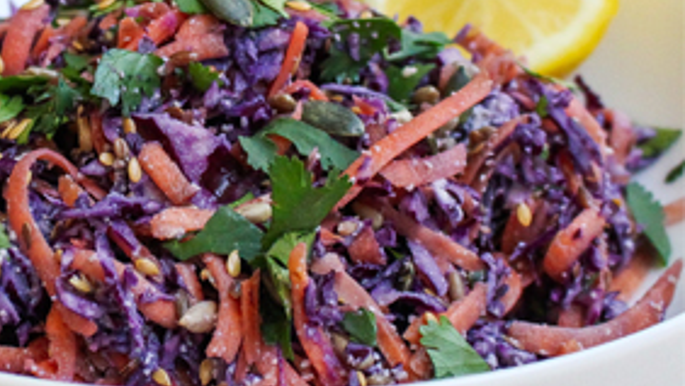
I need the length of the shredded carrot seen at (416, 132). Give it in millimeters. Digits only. 43
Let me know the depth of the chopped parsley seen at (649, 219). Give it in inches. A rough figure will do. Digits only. 19
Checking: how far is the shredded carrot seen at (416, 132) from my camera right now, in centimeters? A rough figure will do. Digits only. 46
